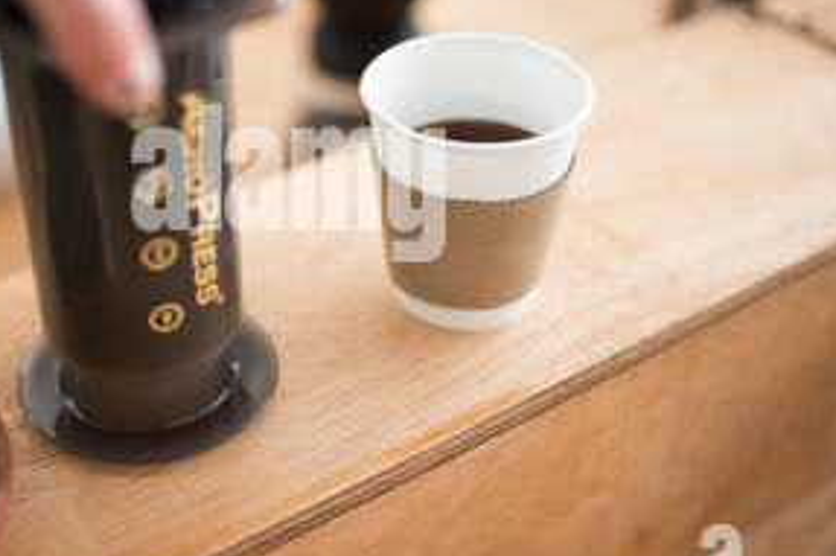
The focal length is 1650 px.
Which sits further from the lens, the spot at <4, 342> or the aeropress coffee maker seen at <135, 181>? -> spot at <4, 342>
What is the distance between the camera and the brown cup sleeve seen at <476, 245>? Answer in cm. -> 55.6
Kindly provide the distance between the paper coffee cup seen at <473, 184> and the brown cup sleeve seen at <476, 245>. Answer in cm. -> 2.7
Estimate depth: the paper coffee cup seen at <473, 184>. Answer in cm. -> 53.9
From this vantage point, how far off is the spot at <735, 132>? Answer in cm. -> 67.4
